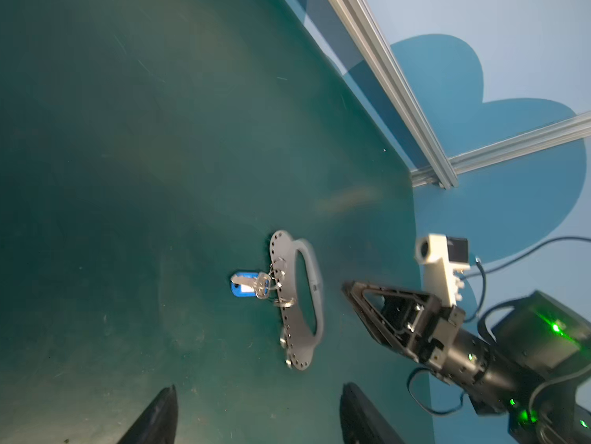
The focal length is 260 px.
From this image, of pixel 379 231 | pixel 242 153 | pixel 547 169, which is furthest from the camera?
pixel 547 169

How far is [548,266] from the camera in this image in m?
0.623

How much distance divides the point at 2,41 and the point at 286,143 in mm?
265

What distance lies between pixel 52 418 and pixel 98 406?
0.077 ft

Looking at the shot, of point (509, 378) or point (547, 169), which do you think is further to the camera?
point (547, 169)

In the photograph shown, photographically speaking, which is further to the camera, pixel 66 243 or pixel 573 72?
pixel 573 72

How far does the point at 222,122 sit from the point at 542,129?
73.0 cm

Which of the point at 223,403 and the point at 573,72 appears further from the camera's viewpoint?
the point at 573,72

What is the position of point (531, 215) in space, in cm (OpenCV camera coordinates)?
(51.2, -1.0, 66.6)

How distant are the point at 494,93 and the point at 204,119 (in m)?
0.591

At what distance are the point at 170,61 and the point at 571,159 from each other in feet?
2.645

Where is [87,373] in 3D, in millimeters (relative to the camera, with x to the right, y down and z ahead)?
(-128, 87, 139)

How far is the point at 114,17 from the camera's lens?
202mm

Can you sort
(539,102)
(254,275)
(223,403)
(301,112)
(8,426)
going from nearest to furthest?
(8,426) → (223,403) → (254,275) → (301,112) → (539,102)

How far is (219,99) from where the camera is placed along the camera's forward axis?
0.898 feet

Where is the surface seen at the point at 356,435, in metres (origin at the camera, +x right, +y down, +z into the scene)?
(0.017, 0.058, 0.075)

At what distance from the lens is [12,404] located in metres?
0.111

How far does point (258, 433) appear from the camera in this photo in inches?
9.06

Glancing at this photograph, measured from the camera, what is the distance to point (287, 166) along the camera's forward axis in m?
0.346

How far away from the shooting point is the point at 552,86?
0.587 metres

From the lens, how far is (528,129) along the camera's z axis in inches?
26.79

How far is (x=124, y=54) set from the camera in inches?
7.96

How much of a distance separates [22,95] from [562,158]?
89.8cm
